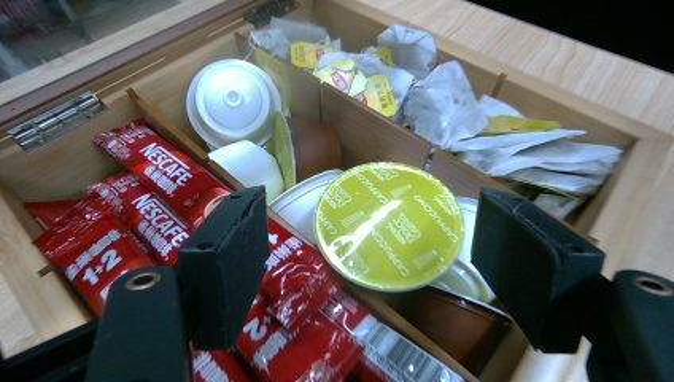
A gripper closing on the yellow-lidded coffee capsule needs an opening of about 2.0 inches.
